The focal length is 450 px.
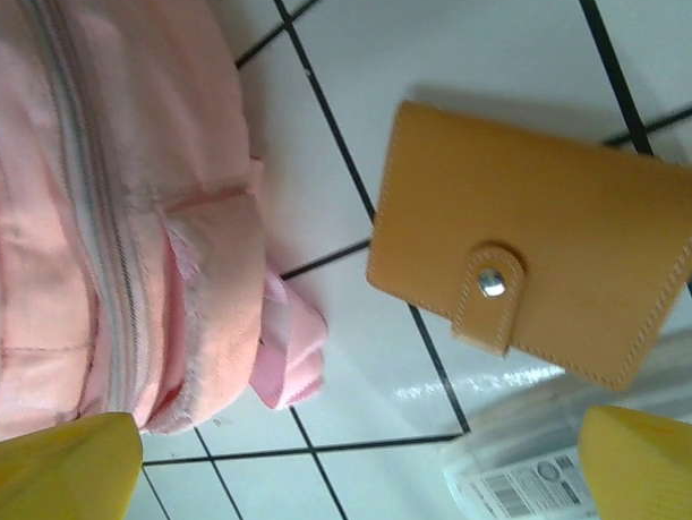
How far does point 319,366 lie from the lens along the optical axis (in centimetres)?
23.6

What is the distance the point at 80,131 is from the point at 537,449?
21.0 centimetres

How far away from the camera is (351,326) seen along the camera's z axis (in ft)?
0.719

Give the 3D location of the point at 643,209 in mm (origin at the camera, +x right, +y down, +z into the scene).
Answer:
(88, -15, 131)

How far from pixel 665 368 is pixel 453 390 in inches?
3.21

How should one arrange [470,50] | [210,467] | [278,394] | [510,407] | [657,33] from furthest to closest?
[210,467] > [278,394] > [510,407] > [470,50] > [657,33]

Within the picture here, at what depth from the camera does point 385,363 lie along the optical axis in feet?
0.706

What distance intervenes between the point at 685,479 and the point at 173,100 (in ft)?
0.592

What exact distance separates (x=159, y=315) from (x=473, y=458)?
5.98 inches

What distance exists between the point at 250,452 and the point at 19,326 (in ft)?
0.549

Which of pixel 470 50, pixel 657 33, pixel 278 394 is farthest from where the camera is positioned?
pixel 278 394

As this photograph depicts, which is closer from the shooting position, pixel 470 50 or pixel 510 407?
pixel 470 50

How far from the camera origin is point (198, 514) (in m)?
0.347

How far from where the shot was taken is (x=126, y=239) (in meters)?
0.168

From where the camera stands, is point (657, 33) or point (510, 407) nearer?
point (657, 33)

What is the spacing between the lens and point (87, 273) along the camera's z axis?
0.584 feet

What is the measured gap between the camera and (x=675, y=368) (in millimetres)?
151

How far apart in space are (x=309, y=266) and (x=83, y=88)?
0.384 feet

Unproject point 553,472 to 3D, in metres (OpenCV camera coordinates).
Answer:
(0.082, 0.084, 0.174)

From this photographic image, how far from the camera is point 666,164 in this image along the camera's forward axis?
0.128 m

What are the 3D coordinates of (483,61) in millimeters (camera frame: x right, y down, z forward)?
(48, -70, 157)

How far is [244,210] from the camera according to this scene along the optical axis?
18.6 cm
